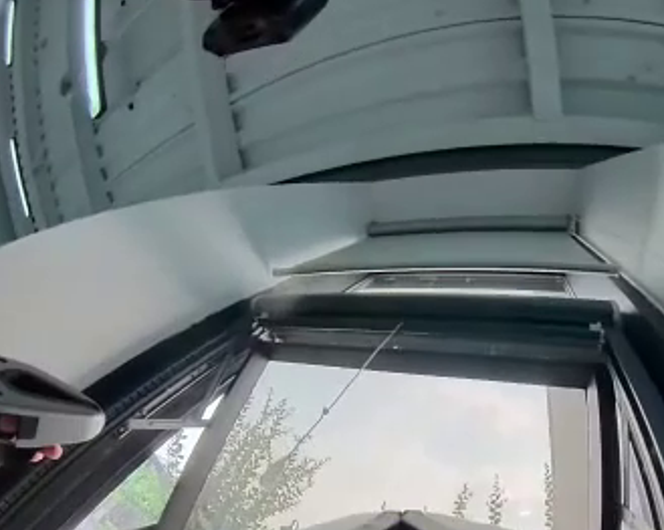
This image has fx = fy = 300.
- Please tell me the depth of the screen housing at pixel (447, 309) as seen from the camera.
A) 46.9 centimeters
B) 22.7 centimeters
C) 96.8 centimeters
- A)
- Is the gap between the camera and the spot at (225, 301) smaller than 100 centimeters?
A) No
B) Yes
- B)
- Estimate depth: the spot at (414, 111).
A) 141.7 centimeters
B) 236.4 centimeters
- A)
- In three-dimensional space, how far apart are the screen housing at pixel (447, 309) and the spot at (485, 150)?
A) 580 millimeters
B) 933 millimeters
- B)
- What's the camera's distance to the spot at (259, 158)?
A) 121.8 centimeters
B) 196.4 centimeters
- B)
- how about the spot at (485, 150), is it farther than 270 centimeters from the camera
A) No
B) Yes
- A)
